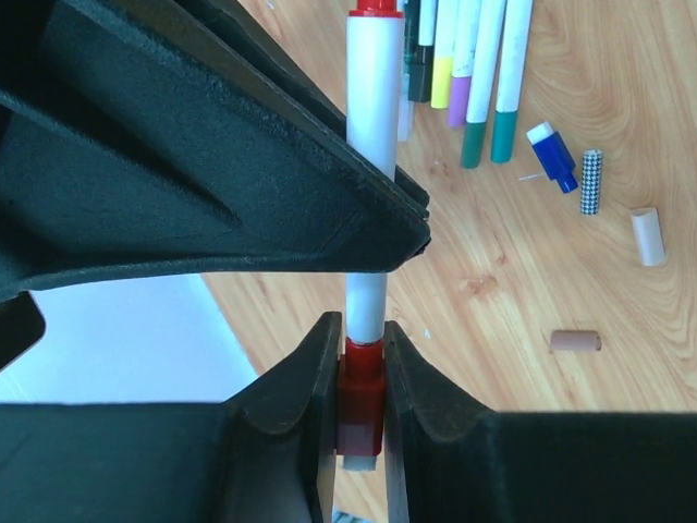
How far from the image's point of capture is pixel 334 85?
0.351 m

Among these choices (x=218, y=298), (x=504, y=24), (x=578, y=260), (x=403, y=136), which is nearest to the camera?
(x=504, y=24)

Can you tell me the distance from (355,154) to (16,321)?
0.151 m

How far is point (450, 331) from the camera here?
387 mm

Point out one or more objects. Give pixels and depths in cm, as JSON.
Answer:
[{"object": "white marker barrel", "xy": [373, 98], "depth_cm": 8.2}, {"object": "red pen cap", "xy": [361, 393], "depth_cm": 10.9}]

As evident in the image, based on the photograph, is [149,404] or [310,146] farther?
[310,146]

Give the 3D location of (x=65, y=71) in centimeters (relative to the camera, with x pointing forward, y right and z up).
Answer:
(7.8, -4.7, 3.1)

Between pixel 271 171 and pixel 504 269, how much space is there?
27.3 centimetres

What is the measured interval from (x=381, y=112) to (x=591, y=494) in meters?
0.068

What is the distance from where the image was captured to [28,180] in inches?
3.50

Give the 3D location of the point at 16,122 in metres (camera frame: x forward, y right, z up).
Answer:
(0.084, -0.058, 0.024)

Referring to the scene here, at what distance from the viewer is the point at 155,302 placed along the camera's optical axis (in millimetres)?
642

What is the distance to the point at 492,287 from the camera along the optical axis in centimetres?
33.9

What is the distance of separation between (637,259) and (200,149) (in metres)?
0.265

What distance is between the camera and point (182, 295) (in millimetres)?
666

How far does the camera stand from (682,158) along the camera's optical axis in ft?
0.746

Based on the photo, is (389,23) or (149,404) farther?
(389,23)

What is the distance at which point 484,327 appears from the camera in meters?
0.361
